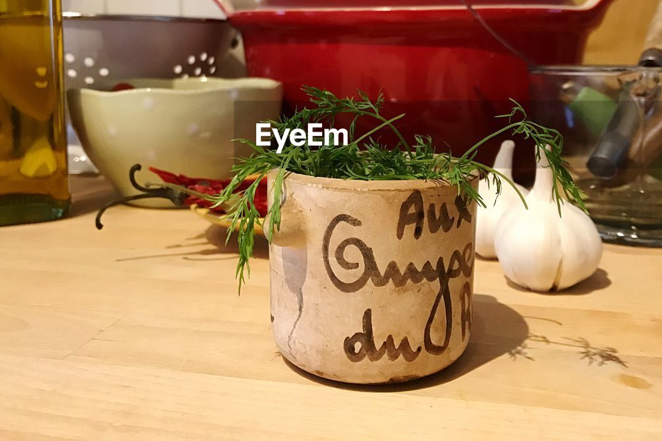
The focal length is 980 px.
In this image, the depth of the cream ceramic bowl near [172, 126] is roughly 69.3 cm.
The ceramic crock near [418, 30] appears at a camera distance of 68.0 cm.
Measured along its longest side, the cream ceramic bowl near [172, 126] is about 14.4 cm.
